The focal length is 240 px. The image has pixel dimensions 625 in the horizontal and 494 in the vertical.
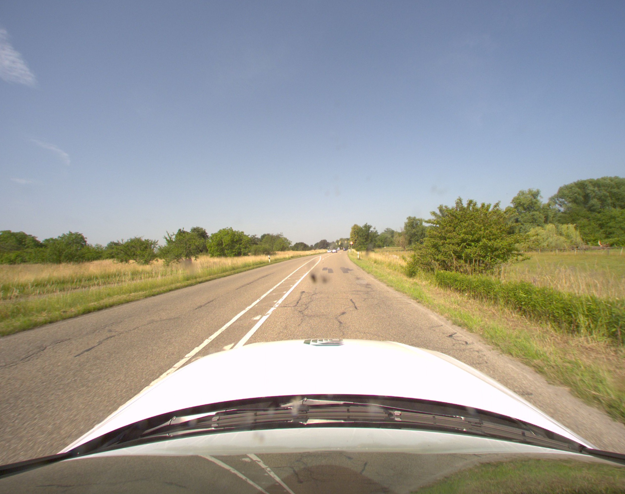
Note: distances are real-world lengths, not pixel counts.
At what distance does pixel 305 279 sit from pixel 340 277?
1.95 metres

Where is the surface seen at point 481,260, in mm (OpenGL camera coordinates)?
(5658, -443, -7862)

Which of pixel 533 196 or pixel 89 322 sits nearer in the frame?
pixel 89 322

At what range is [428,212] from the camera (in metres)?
11.8

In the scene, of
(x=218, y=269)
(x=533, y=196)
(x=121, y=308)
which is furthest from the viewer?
(x=533, y=196)

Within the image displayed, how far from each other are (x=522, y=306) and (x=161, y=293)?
11.3m

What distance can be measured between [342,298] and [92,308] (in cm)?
685

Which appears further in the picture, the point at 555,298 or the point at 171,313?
the point at 171,313

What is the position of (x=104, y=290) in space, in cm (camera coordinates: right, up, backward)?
(-789, -165, -939)

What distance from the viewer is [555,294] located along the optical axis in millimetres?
4651

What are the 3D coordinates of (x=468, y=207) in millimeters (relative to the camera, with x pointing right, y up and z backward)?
(6623, 1646, -9989)

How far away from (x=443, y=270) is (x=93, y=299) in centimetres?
1391

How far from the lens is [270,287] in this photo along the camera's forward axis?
9881mm

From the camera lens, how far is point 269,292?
880 cm

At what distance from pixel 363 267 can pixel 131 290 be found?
1405 centimetres

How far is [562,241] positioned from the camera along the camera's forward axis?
1891 inches

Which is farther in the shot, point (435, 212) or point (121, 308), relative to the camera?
point (435, 212)

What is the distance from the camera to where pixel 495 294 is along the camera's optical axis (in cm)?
627

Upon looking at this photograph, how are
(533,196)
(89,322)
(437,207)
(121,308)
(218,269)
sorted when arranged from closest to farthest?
(89,322)
(121,308)
(437,207)
(218,269)
(533,196)

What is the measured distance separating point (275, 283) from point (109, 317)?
6127 mm

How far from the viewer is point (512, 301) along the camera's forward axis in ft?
19.4

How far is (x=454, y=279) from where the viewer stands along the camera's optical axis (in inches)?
326

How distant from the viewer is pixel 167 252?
29147 mm
